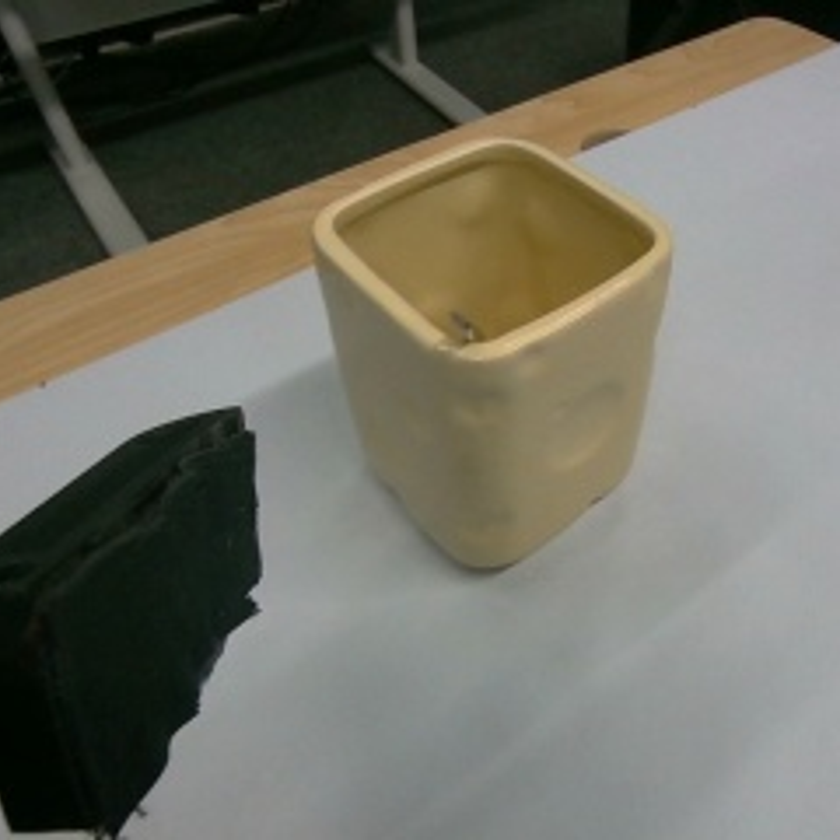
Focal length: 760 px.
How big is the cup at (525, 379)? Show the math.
Physical size ≈ 12.9 cm
Edge pixels: (463, 149), (566, 527)
Size in pixels = √((566 − 463)² + (527 − 149)²) = 392 px
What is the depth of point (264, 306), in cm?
35.1
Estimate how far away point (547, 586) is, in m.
0.261
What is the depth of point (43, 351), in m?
0.359
